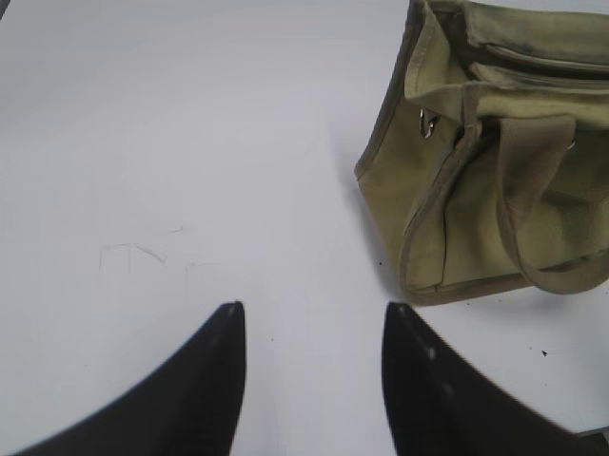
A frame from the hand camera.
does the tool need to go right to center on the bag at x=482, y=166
Yep

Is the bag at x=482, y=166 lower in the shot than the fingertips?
Nope

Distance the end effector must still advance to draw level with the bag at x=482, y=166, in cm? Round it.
21

